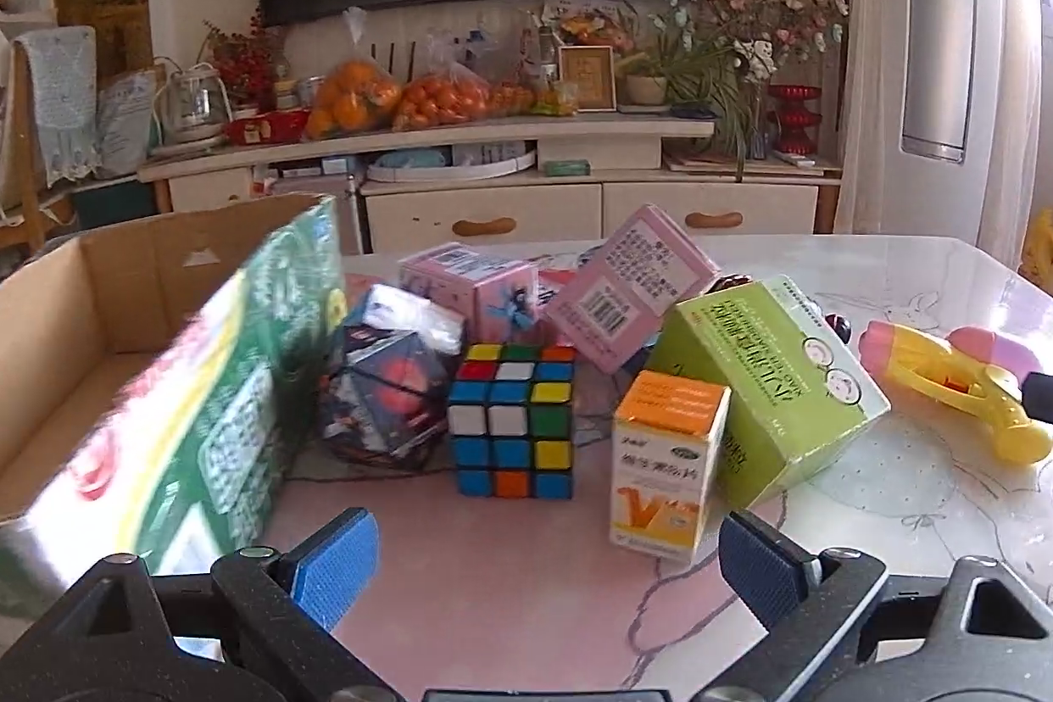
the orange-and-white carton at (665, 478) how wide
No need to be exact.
Approximately 0.04 m
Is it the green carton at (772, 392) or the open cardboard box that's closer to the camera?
The green carton
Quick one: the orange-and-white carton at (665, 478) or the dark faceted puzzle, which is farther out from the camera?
The dark faceted puzzle
